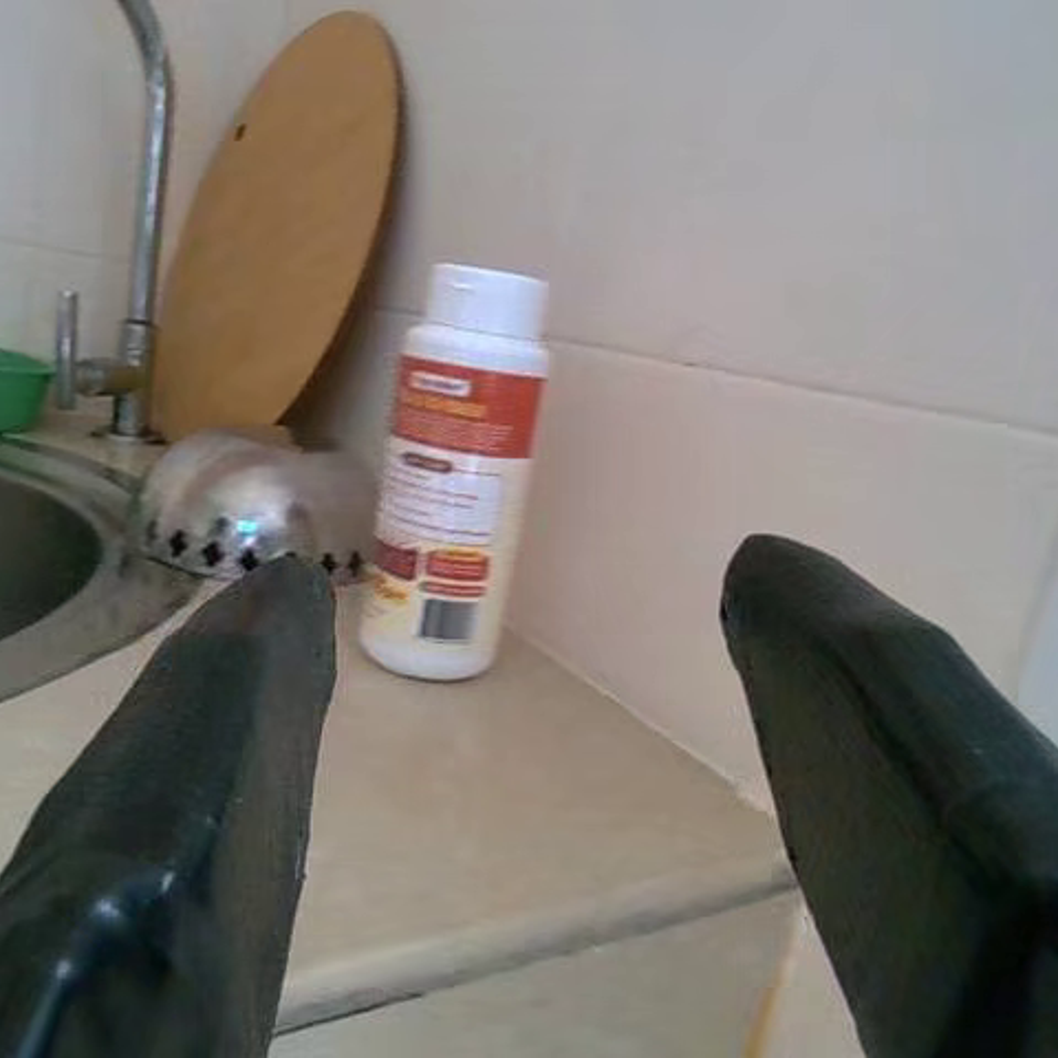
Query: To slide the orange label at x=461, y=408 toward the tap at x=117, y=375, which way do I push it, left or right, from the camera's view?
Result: Left
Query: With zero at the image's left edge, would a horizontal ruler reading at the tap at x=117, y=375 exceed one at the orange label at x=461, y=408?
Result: No
